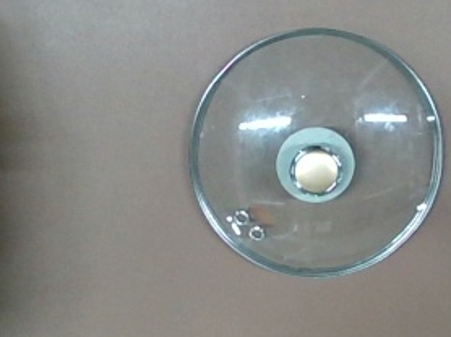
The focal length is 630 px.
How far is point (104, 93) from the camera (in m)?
0.589
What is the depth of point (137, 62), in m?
0.583
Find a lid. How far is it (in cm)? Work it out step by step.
Location: (318, 133)
Opposite edges: (190, 153), (442, 153)
Span in the image = 442 - 190 = 252 px
True span ≈ 23.9 cm
Depth = focal length · true span / span in the image = 630 · 23.9 / 252 = 59.8 cm
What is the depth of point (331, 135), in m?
0.568
